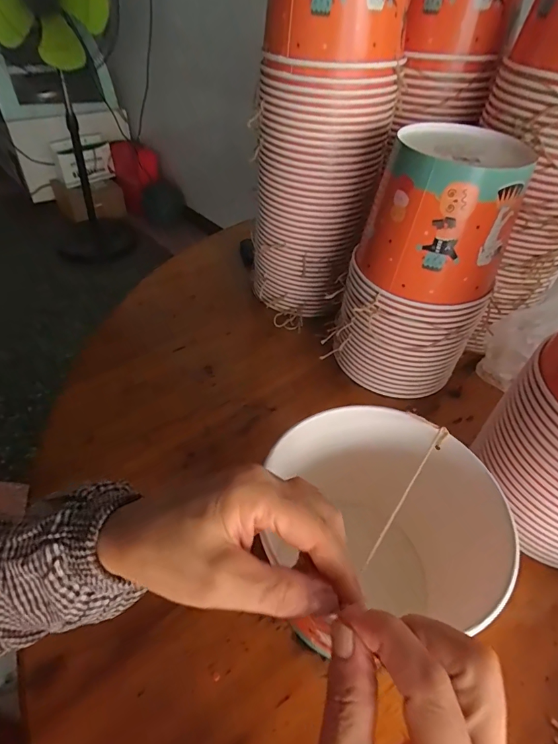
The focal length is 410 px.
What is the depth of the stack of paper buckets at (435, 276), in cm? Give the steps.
Endpoints: (478, 126), (382, 395)
Physical span ≈ 33.3 cm
Apparent span = sqrt((478 - 382)^2 + (395 - 126)^2) = 286 px
Distance from the camera = focal length * physical span / apparent span = 410 * 33.3 / 286 = 47.7 cm
